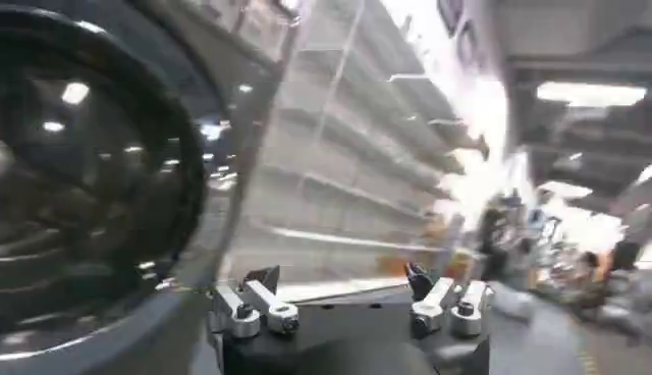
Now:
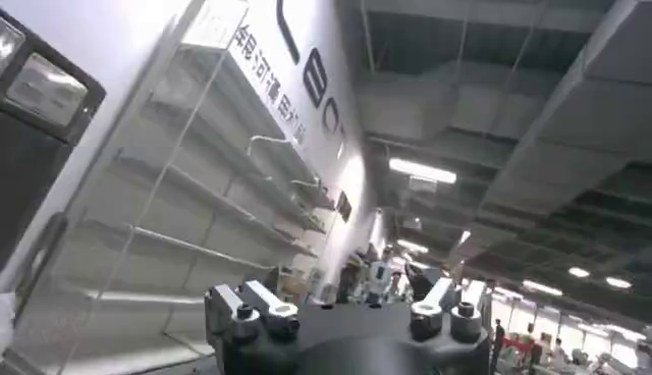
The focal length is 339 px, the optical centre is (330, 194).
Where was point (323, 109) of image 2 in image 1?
[459, 36]
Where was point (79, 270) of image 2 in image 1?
[263, 211]
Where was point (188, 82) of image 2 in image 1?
[332, 26]
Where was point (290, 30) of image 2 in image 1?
out of view
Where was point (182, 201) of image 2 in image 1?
[333, 147]
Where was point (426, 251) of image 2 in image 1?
[585, 194]
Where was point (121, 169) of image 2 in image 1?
[285, 120]
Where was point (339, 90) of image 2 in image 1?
[477, 9]
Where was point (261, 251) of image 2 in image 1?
[403, 194]
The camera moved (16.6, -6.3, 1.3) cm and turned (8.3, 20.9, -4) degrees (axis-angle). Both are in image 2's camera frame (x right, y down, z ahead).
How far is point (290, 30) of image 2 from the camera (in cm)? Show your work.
Same point in image 1: out of view, so can't triangulate
Depth ~ 311.8 cm
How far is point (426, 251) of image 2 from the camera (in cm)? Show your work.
Same point in image 1: (585, 194)
Lens distortion: small
With the camera's turn undone = (585, 194) rotated by (-8.3, -20.9, 4) degrees = (427, 251)
Shift in x = 427 - 426 = 1 px, too small to triangulate
Depth ~ 847.4 cm
